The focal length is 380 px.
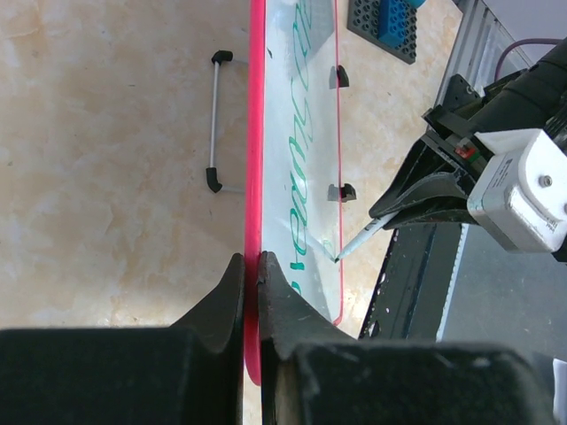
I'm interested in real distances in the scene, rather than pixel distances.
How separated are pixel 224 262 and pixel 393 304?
0.240 metres

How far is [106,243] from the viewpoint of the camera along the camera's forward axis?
1.060ft

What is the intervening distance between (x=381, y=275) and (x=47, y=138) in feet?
1.318

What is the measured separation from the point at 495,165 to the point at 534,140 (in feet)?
0.069

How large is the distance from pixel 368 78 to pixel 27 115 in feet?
1.397

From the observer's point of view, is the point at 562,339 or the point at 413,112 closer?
the point at 413,112

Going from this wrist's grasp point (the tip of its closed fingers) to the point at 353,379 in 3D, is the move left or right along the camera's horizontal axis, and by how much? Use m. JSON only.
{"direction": "right", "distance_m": 0.017}

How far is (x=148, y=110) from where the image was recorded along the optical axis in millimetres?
363

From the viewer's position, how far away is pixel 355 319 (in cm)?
46.3

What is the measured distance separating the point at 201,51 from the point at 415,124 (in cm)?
33.9

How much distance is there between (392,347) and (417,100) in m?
0.625

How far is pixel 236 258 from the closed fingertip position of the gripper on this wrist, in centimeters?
1.7

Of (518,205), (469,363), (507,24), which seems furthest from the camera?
(507,24)

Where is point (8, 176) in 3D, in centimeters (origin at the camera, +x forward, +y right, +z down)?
(29.0, -22.2, -2.9)

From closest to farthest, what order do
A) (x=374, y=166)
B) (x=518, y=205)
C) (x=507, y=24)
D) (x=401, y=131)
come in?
1. (x=518, y=205)
2. (x=374, y=166)
3. (x=401, y=131)
4. (x=507, y=24)

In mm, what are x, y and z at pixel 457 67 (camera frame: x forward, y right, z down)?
(671, 295, -247)

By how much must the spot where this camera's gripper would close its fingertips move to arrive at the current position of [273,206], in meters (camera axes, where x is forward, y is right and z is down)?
(0.011, 0.007, -0.022)

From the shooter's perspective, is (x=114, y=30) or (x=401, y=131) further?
(x=401, y=131)

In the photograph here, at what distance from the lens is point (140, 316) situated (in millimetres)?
329

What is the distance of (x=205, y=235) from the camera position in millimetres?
375

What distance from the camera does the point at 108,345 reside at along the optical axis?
32 millimetres

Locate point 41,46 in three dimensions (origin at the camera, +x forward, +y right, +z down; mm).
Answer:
(319, -214, -146)

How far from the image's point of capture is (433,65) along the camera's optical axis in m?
0.638

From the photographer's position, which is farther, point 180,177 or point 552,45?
point 552,45

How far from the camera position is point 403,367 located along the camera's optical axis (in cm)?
3.2

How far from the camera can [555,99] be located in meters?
0.245

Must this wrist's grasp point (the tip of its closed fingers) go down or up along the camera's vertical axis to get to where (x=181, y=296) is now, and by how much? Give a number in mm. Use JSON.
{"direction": "down", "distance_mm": 59}
